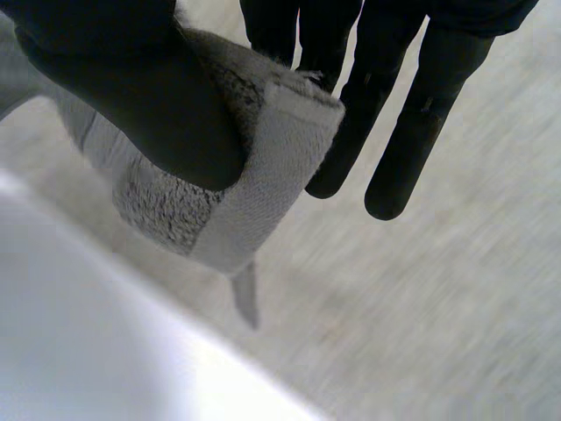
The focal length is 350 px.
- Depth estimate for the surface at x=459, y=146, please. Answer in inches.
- around 19.4 inches
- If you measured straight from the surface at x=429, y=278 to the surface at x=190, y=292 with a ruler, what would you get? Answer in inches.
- around 14.6 inches
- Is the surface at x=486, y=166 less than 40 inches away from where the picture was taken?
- yes
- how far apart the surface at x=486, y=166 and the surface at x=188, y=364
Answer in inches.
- around 19.5 inches
